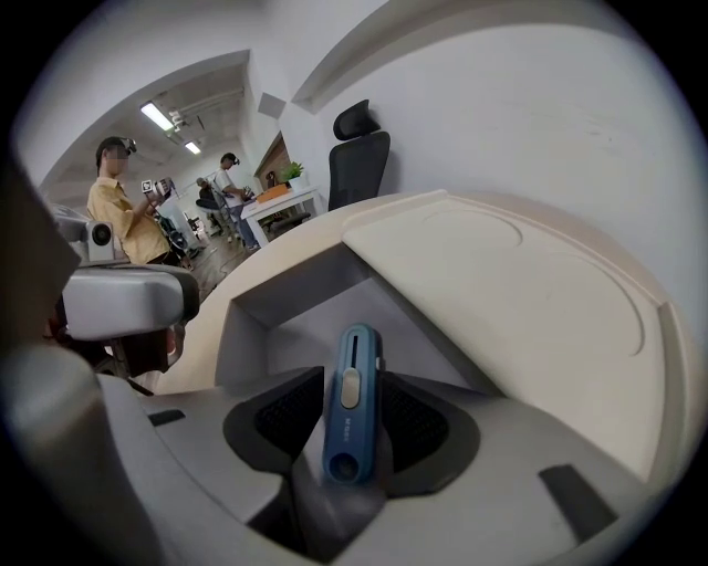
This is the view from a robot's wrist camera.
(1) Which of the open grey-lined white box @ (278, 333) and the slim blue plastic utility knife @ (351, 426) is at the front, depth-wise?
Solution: the slim blue plastic utility knife
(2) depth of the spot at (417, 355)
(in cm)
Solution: 11.8 cm
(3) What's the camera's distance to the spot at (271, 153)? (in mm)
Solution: 2493 mm
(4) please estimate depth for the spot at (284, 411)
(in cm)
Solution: 6.4 cm
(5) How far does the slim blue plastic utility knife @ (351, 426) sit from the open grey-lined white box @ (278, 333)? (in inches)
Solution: 5.0 in
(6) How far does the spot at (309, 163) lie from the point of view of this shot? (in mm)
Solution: 1260 mm
